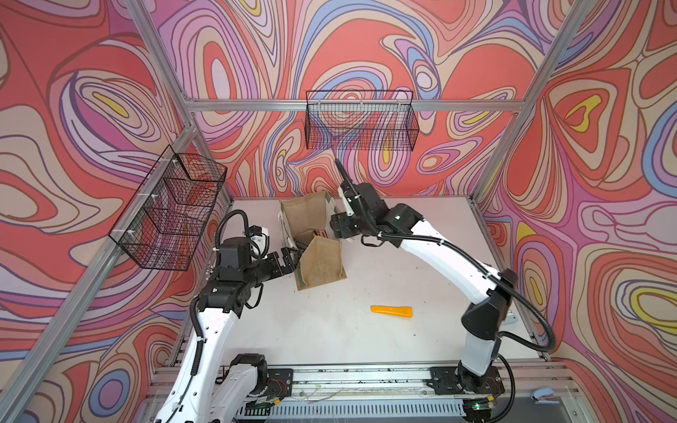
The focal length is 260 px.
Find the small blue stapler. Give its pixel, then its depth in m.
(546, 394), 0.720 m
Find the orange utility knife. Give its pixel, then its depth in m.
(396, 311), 0.881 m
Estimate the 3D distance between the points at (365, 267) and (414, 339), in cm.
29.9
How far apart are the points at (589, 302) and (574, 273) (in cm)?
8.2
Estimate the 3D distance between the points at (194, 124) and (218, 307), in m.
0.75
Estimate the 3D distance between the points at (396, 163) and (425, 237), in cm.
69.3
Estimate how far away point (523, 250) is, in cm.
94.2
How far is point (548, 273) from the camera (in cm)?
82.4
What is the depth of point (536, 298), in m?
0.89
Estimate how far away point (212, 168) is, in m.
0.87
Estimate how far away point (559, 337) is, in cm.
79.0
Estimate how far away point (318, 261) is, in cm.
91.6
